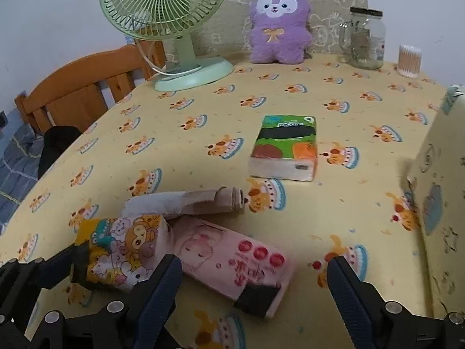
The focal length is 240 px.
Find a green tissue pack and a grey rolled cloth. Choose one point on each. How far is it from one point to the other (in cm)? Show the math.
Green tissue pack: at (285, 151), depth ~ 18.6 cm
Grey rolled cloth: at (186, 204), depth ~ 16.2 cm
Offset across the image ~ 8.3 cm
Depth offset = 18.6 - 16.2 = 2.4 cm
Distance = sqrt(offset across the image**2 + depth offset**2) = sqrt(8.3**2 + 2.4**2) = 8.6 cm
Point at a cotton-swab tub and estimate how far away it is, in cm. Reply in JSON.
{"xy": [409, 61], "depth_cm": 37.2}
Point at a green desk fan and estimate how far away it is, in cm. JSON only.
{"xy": [167, 9], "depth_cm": 26.8}
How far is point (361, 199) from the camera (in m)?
0.173
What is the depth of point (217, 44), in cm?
54.2
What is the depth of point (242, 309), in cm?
12.2
